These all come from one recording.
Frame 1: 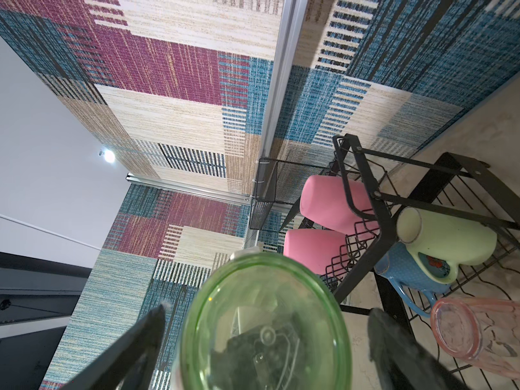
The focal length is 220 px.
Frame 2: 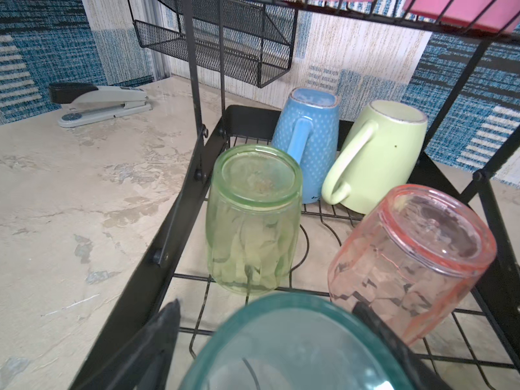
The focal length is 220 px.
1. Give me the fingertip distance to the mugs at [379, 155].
7.5 inches
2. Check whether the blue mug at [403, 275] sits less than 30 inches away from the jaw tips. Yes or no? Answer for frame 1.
yes
